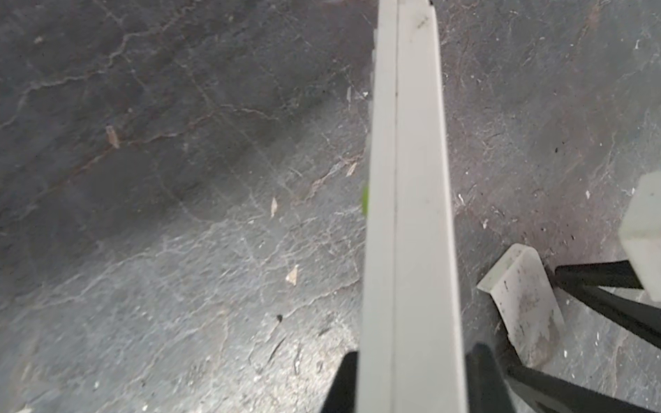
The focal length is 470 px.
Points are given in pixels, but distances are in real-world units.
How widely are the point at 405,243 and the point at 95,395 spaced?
11.8 cm

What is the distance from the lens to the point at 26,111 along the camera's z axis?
0.461ft

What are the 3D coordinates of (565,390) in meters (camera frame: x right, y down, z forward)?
(0.100, 0.072, 0.200)

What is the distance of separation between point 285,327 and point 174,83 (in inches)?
3.44

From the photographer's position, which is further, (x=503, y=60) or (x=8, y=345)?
(x=503, y=60)

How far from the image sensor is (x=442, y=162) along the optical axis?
0.283ft

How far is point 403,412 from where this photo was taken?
6.7 centimetres

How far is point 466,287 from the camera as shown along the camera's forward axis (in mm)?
221

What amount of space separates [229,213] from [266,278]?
0.026m

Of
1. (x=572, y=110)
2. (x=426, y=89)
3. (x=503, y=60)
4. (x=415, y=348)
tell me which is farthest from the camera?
(x=572, y=110)

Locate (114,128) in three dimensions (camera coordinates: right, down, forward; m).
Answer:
(-0.062, -0.023, 0.150)

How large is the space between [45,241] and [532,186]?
0.206m

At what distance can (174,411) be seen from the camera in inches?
6.62

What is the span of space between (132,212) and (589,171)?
24.0cm

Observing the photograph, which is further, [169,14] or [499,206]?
[499,206]

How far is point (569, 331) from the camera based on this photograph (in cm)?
26.1

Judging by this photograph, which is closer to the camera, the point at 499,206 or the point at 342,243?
the point at 342,243

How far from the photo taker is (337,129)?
18.3 centimetres

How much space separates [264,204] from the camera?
0.173 m

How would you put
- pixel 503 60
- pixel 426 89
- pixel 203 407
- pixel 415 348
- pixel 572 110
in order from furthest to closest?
pixel 572 110
pixel 503 60
pixel 203 407
pixel 426 89
pixel 415 348

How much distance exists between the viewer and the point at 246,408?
0.179 meters

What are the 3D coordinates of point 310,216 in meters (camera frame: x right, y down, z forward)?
(-0.006, 0.002, 0.182)

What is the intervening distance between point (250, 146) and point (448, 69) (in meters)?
0.097
